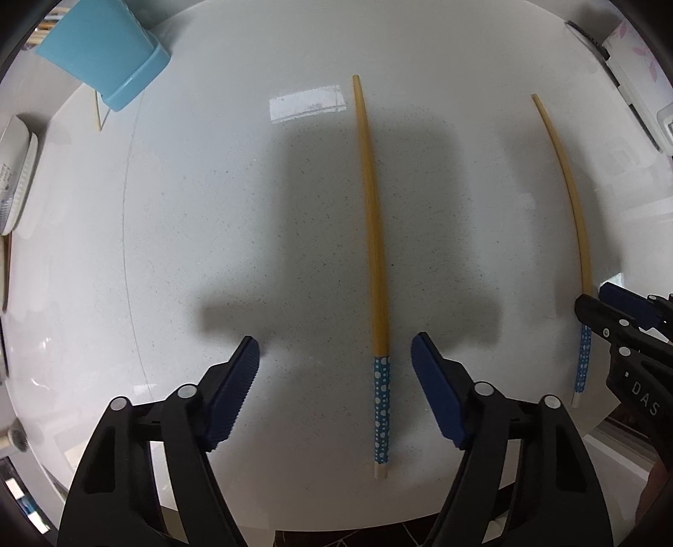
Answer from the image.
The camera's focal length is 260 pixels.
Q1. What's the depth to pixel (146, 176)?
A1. approximately 5.3 in

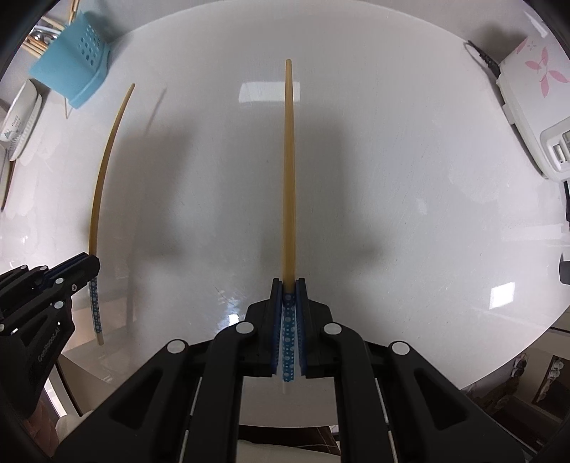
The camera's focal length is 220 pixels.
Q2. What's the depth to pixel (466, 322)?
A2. approximately 5.9 in

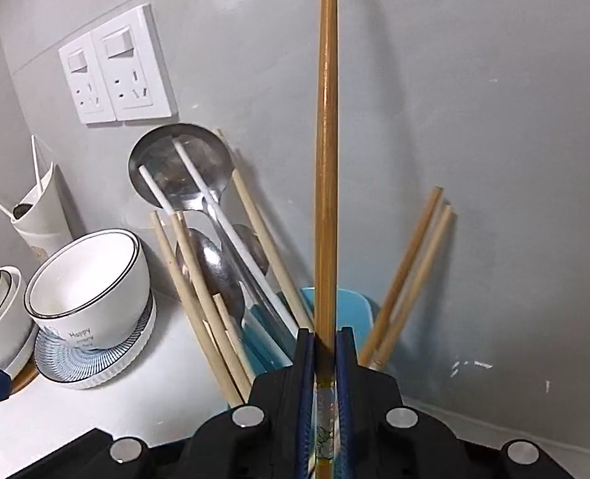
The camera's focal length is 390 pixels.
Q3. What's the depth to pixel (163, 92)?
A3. approximately 10.0 in

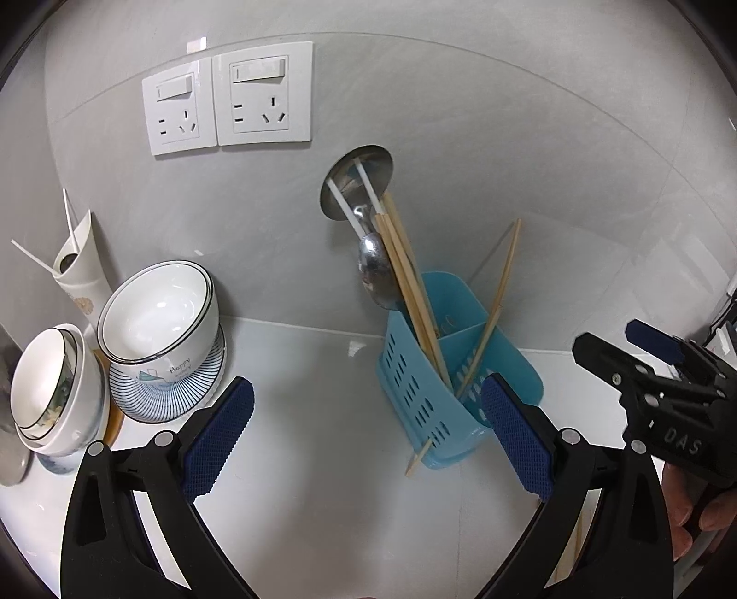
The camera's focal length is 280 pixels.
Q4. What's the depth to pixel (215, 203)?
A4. approximately 9.7 in

